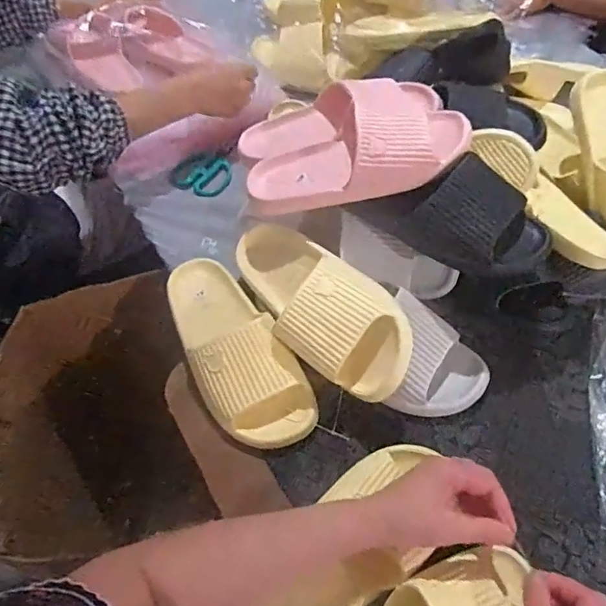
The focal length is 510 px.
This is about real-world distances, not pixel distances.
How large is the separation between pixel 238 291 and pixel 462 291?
0.28 m

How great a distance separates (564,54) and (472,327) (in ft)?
2.35

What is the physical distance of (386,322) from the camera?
520 millimetres

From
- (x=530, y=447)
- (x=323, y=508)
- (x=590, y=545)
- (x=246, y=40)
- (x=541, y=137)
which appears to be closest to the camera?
(x=323, y=508)

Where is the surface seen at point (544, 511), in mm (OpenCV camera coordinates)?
(249, 215, 516)

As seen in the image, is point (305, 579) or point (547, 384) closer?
point (305, 579)

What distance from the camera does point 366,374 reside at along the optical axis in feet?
1.74

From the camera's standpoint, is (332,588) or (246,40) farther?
(246,40)

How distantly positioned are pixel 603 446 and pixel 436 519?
246 millimetres

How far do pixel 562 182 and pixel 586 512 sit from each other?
1.418 feet

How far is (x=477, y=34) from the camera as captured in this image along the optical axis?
2.490 ft

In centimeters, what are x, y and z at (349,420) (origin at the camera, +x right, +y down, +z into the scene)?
(5.1, 12.9, 56.1)

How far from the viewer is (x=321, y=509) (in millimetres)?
448

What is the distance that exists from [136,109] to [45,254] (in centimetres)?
31.2

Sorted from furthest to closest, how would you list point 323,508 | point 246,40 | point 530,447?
point 246,40
point 530,447
point 323,508

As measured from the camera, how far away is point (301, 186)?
0.61 m

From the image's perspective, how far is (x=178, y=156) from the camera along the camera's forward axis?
77.0cm

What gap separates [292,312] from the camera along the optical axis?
1.726 ft

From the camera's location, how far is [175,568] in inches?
16.65

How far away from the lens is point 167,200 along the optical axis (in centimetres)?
73.7

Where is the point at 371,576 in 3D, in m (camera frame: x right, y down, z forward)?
(0.061, 0.242, 0.450)

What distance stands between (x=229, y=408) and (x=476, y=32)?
651mm

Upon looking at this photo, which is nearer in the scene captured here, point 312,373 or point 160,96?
point 312,373
